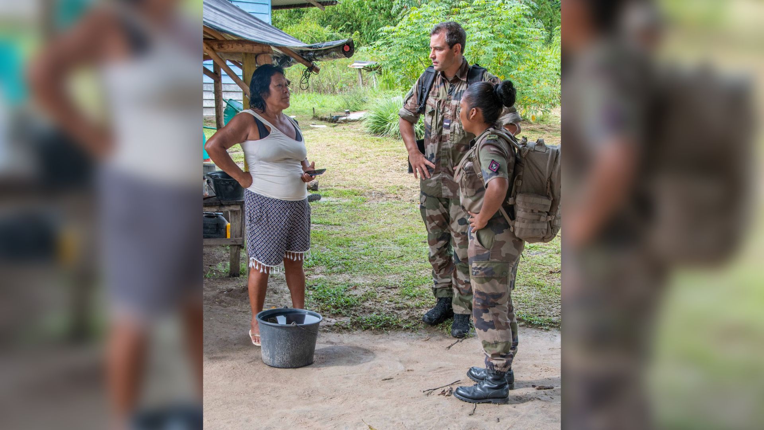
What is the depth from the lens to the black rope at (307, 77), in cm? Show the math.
Edges: (310, 67), (301, 89)
True span parallel to the image plane ≈ 24.9 cm
Span in the image = √((310 − 301)² + (89 − 67)²) = 24 px
Focal length ≈ 620 px
Distance from the camera = focal length × true span / span in the image = 620 × 24.9 / 24 = 643.2 cm
